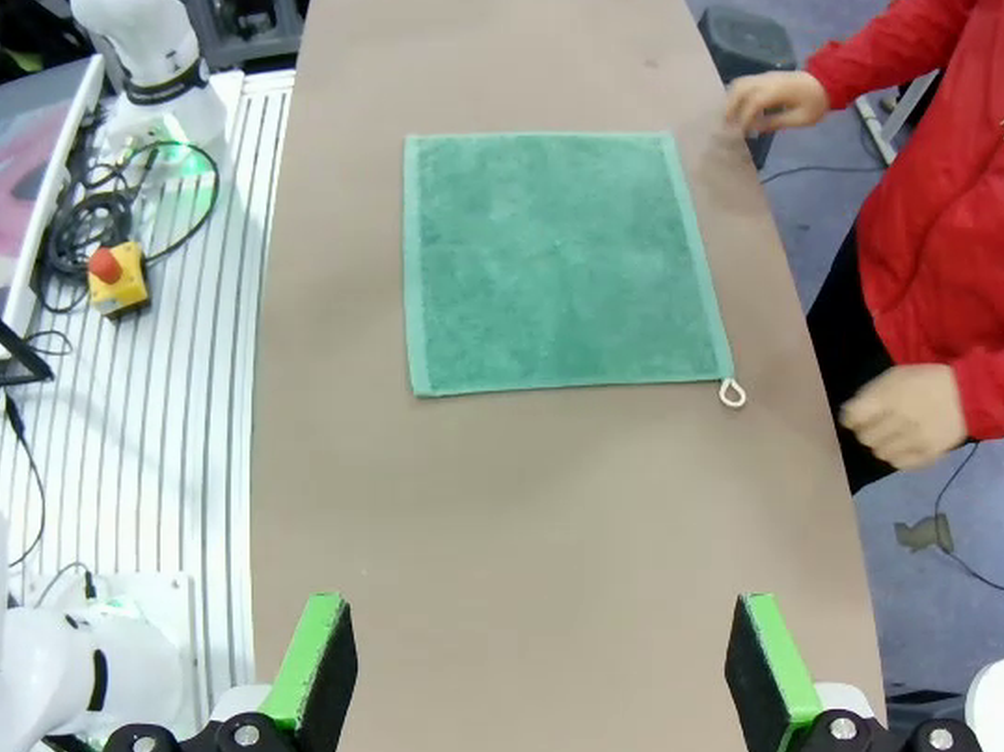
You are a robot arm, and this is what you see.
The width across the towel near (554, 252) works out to 0.340 m.
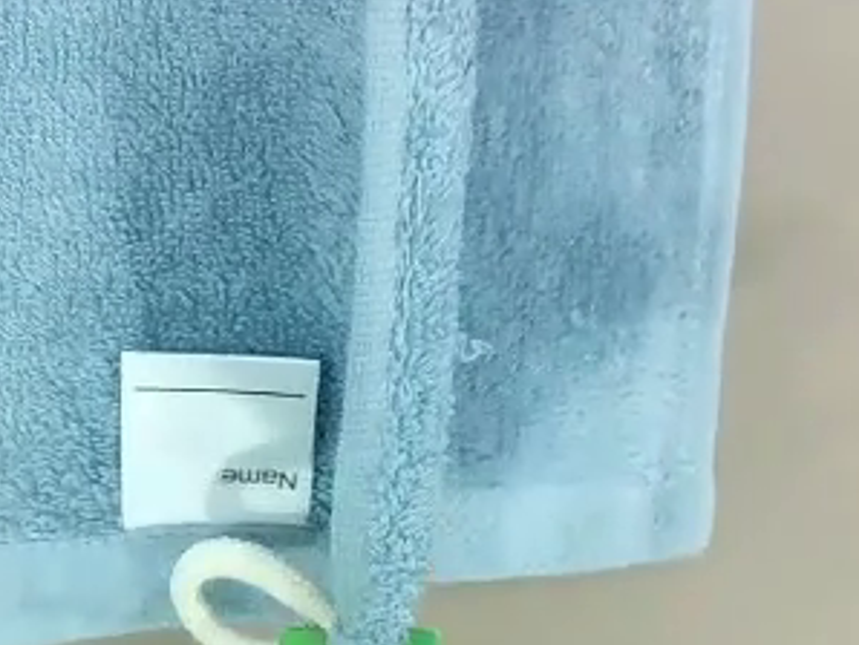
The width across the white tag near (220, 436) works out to 0.034 m.
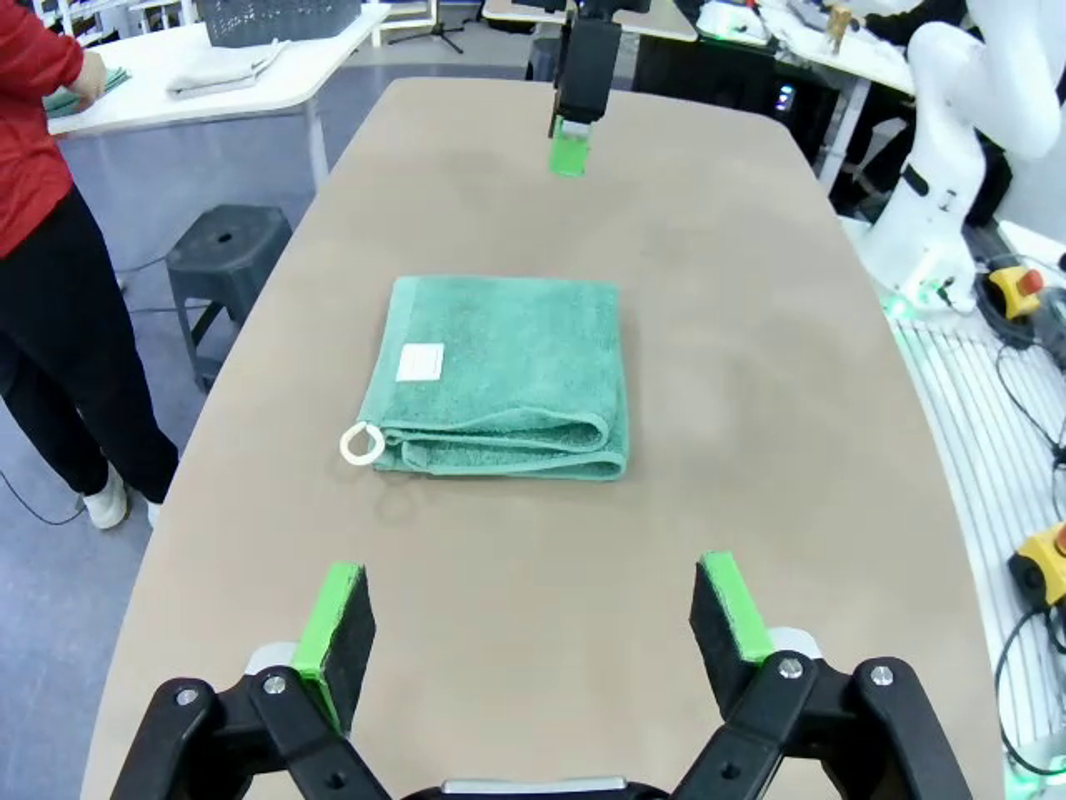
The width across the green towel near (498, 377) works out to 0.182 m.
